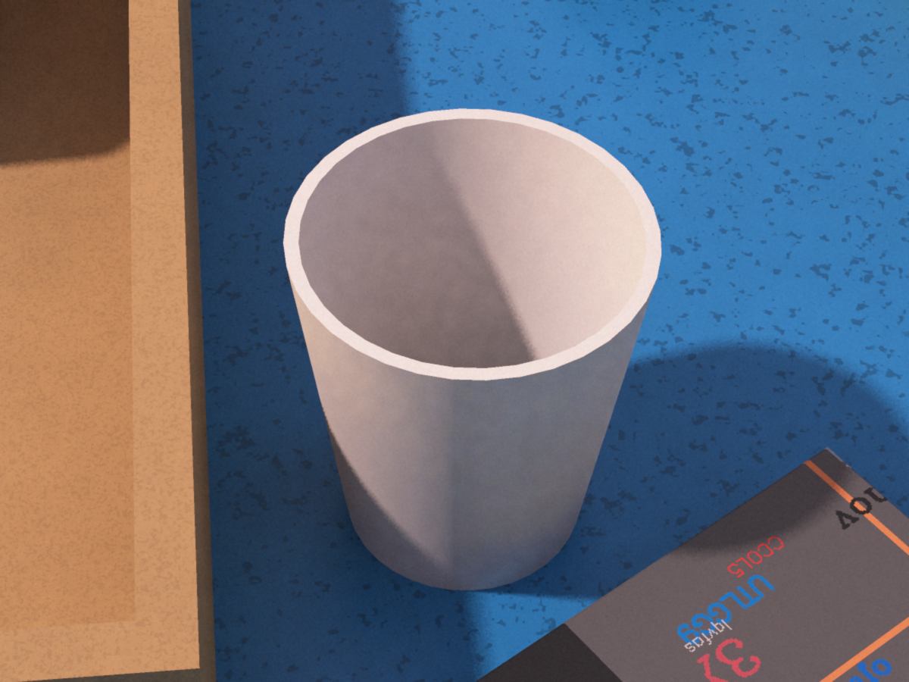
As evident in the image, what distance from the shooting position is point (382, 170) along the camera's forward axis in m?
0.484

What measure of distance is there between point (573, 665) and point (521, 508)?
3.6 cm

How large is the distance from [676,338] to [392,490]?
108mm

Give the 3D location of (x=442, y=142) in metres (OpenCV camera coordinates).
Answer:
(-0.003, -0.042, 0.485)

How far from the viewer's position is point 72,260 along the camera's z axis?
56.5 centimetres

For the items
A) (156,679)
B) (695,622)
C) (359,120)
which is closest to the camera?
(156,679)

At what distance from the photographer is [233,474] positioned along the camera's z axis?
52.5cm

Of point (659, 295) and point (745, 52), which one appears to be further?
point (745, 52)

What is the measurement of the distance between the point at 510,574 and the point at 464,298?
0.206 ft

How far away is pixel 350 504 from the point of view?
504 mm

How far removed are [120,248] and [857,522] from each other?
0.646 feet

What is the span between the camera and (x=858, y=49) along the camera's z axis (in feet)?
2.059

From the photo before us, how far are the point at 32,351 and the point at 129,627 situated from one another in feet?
0.501

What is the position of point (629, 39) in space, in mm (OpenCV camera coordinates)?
(48, -83, 629)

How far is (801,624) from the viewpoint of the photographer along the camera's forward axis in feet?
1.545

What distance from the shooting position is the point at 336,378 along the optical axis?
1.495ft

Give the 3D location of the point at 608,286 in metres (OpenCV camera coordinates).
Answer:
(0.033, -0.012, 0.485)

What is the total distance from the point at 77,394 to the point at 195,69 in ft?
0.392

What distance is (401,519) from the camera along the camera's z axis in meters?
0.485

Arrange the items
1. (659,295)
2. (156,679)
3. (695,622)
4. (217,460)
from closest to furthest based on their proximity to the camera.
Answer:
(156,679)
(695,622)
(217,460)
(659,295)

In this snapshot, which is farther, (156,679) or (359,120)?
(359,120)

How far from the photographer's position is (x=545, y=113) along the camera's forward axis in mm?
608

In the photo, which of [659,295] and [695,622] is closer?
[695,622]
